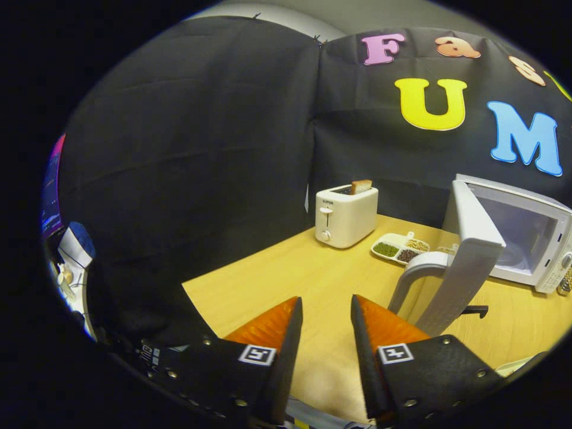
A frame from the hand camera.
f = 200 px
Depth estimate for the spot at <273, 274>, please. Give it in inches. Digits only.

16.9

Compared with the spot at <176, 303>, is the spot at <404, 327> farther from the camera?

no

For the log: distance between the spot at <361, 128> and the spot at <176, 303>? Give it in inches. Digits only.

47.2

